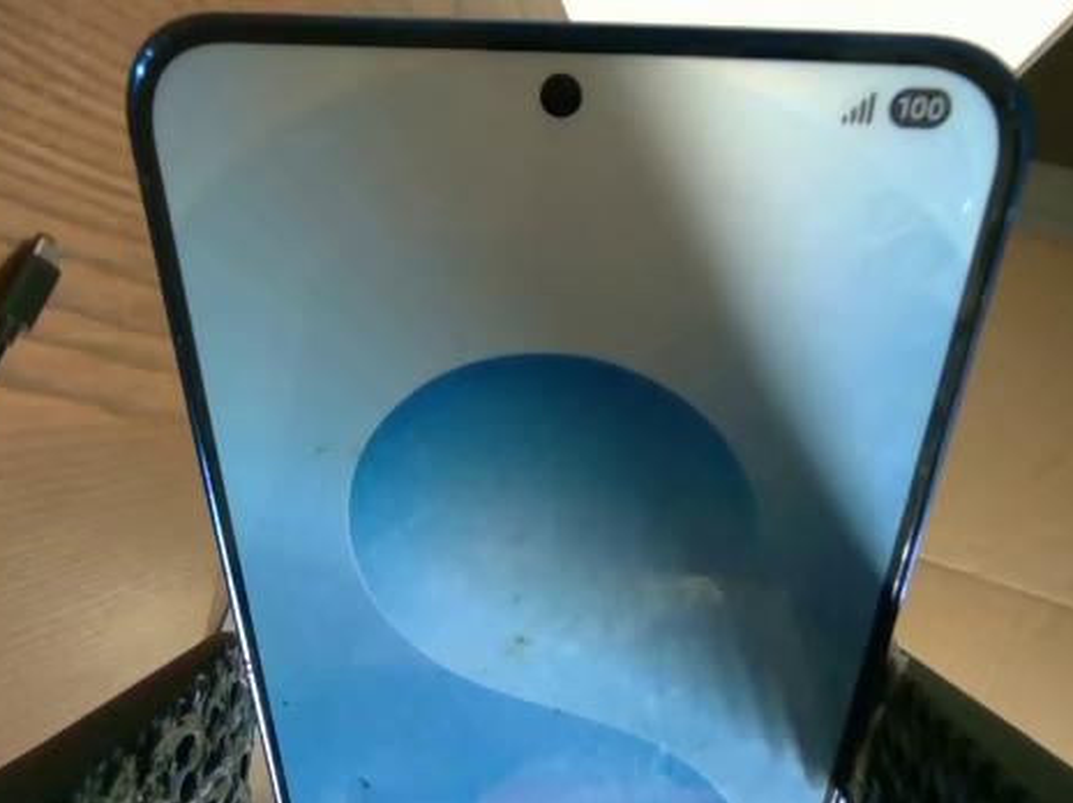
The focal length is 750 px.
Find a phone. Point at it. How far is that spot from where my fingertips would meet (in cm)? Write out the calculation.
Where the fingertips would meet: pixel (558, 682), depth ≈ 9.5 cm
Phone: pixel (578, 261), depth ≈ 7.0 cm
Ahead = object depth − fingertip depth = 7.0 − 9.5 = -2.5 cm
Right of the fingertips ≈ 0.2 cm
Down from the fingertips ≈ -4.8 cm
Total distance = √(ahead² + right² + down²) = √((-2.5)² + 0.2² + (-4.8)²) = 5.4 cm
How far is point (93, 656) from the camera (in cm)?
32.2
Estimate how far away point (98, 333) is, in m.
0.270
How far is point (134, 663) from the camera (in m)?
0.353
